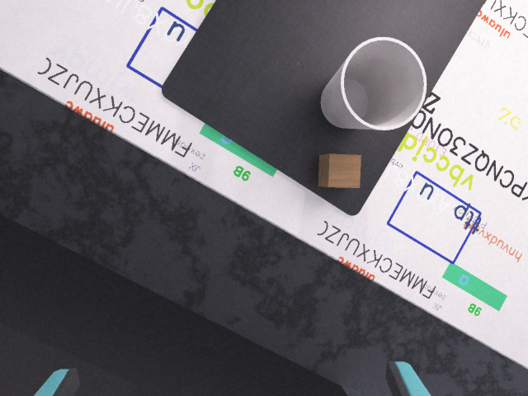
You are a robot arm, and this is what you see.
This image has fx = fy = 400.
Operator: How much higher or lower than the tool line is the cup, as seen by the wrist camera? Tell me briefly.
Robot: Around 55 millimeters up, I think.
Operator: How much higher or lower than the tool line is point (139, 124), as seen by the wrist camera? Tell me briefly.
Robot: Around 17 millimeters up, I think.
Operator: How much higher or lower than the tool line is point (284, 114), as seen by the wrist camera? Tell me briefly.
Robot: Around 24 millimeters up, I think.
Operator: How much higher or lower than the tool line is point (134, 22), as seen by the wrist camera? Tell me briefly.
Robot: Around 125 millimeters up, I think.
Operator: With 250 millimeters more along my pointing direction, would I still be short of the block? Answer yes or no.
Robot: Yes.
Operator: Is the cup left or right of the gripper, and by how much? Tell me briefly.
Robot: 143 millimeters right or so.
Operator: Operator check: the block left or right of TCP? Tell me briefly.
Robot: Right, no doubt.
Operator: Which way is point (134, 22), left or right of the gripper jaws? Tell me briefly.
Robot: Easy: left.
